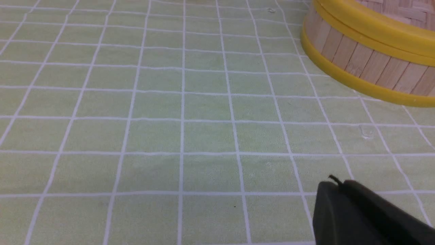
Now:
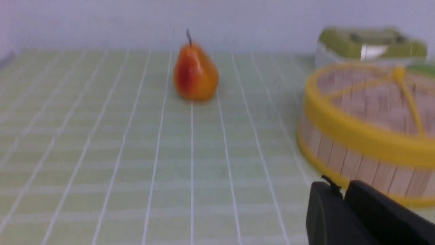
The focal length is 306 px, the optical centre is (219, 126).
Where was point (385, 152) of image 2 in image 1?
[399, 47]
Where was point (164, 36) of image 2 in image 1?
out of view
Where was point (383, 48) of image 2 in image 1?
out of view
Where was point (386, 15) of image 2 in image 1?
out of view
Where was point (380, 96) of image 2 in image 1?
out of view
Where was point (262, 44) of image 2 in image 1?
out of view
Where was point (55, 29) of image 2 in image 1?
out of view
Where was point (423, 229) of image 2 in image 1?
on the gripper
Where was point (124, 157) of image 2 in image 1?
[108, 45]
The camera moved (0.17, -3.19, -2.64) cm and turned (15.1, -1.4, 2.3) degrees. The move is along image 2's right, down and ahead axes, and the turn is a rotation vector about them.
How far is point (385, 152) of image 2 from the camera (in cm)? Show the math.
Match in image 1: (399, 47)
Lens distortion: small
With the camera's turn undone = (399, 47) rotated by (-15.1, 1.4, -2.3) degrees = (401, 122)
Parallax in y = 122 - 152 = -30 px
Pixels from centre = 122 - 126 = -4 px
Depth = (focal length · move down - pixels from centre · move ahead) / parallax = (306 · (-3.19) - (-4) · (-2.64)) / (-30) = (-976.14 - 10.56) / (-30) = -986.7 / (-30) = 32.9 cm
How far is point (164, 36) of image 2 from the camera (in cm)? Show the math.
Match in image 1: out of view, so can't triangulate
Depth by eye ≈ 69.6 cm
